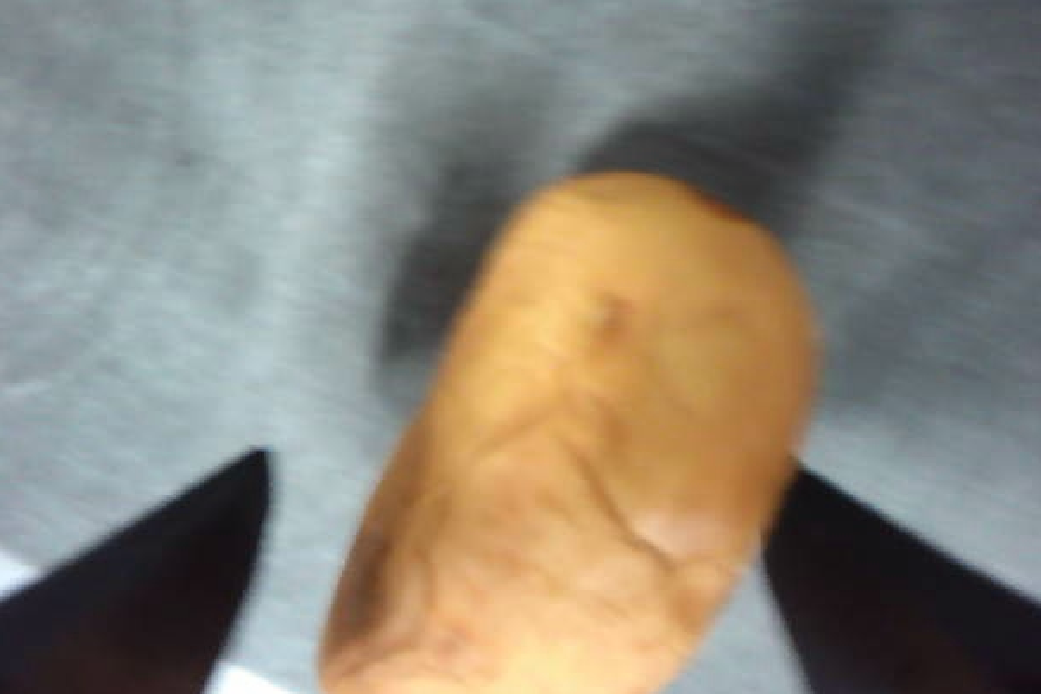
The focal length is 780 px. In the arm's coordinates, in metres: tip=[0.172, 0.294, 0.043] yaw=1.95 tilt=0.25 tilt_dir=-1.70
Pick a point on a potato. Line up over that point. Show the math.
Potato: pixel (572, 506)
Spot straight below the gripper: (513, 471)
Error right in the picture ≈ 0.012 m
Error up in the picture ≈ 0.011 m, ignoring height (the point only appears below the landing spot because of the viewpoint)
Picture right, in the arm's axes = (cos(yaw), sin(yaw)) = (cos(1.95), sin(1.95)) = (-0.370, 0.929)
Picture up, in the arm's axes = (-sin(yaw), cos(yaw)) = (-0.929, -0.370)
Move = error right × picture right + error up × picture up = 0.012 × (-0.370, 0.929) + 0.011 × (-0.929, -0.370) = (-0.015, 0.007) m
Goal = tip + move = (0.172, 0.294) + (-0.015, 0.007) = (0.157, 0.301) m
Length of the move = √((-0.015)² + 0.007²) = 0.017 m
Lined up already (within 0.02 m)? 0.017 < 0.02, so yes
